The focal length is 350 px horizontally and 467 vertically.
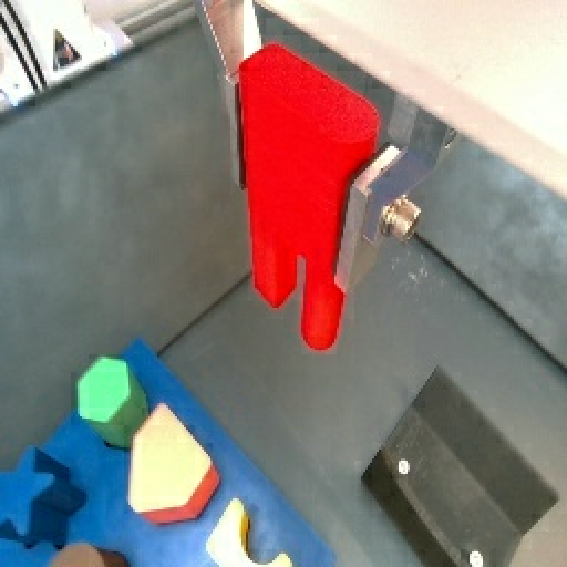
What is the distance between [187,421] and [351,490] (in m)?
0.16

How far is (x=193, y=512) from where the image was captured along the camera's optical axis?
0.25m

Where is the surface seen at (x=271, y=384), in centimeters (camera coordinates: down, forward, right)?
(7.8, 36.8, -0.6)

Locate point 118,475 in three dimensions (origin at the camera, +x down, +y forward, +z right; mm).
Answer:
(116, 280, -129)

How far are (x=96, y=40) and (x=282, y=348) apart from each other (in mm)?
391

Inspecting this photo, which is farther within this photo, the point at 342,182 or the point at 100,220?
the point at 100,220

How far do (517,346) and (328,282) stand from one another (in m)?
0.35

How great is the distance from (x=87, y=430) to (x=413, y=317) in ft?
1.13

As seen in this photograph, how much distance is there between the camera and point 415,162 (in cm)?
9.6

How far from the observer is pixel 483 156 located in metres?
0.41

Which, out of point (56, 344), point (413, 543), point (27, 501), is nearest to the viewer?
point (27, 501)

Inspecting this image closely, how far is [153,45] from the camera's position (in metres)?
0.35

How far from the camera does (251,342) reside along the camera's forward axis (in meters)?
0.39

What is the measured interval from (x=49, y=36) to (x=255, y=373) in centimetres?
39.0

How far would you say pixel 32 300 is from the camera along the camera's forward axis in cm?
31.4

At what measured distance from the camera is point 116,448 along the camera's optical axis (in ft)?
0.95

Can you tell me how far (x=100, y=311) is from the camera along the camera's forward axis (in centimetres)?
34.3

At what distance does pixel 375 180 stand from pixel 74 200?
31.5 centimetres

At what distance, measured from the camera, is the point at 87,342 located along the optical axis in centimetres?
34.0

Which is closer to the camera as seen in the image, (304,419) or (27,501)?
(27,501)

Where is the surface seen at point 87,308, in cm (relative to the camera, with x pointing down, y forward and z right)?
(1.7, 33.7, -18.5)

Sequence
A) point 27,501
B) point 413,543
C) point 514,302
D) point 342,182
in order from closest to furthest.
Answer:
1. point 342,182
2. point 27,501
3. point 413,543
4. point 514,302
